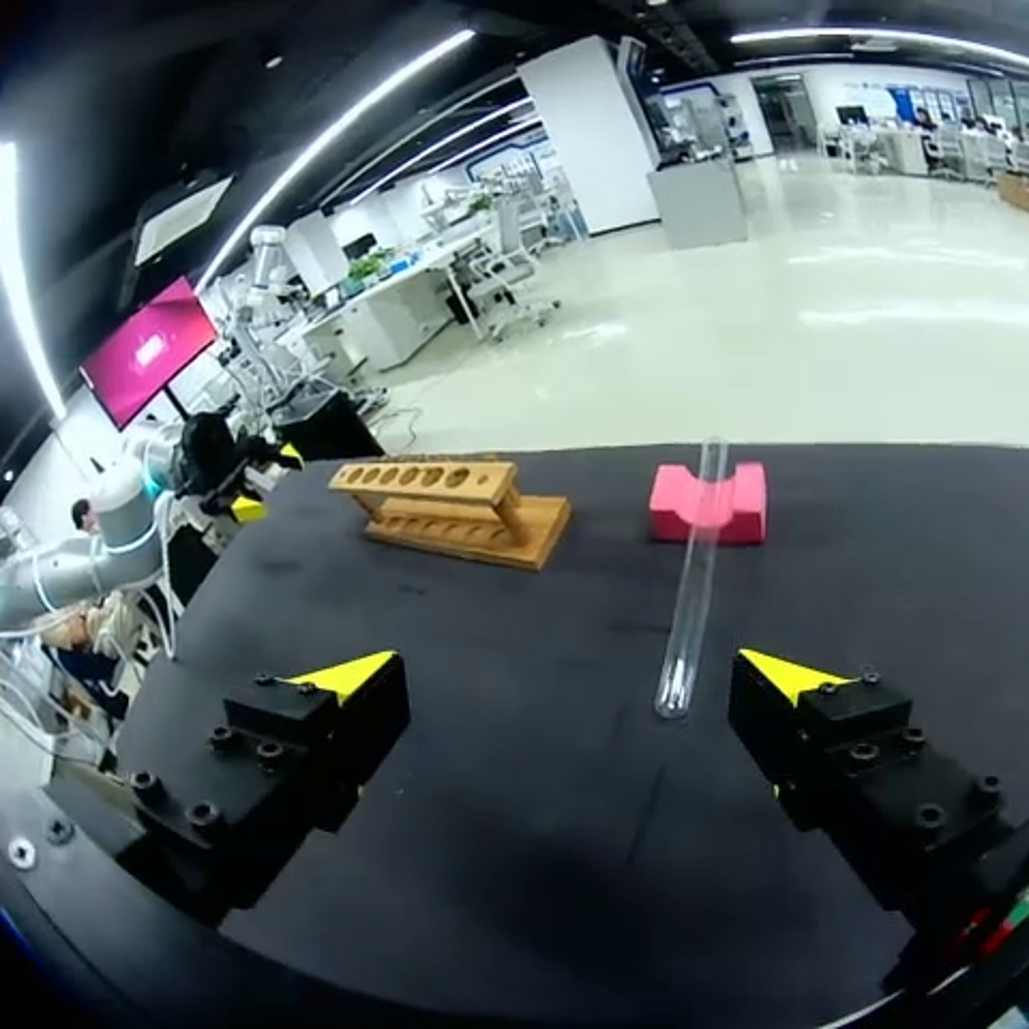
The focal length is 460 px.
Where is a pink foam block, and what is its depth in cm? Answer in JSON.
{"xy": [740, 513], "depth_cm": 28.8}
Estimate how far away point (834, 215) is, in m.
3.026
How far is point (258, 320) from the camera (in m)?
2.199
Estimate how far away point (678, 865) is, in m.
0.174
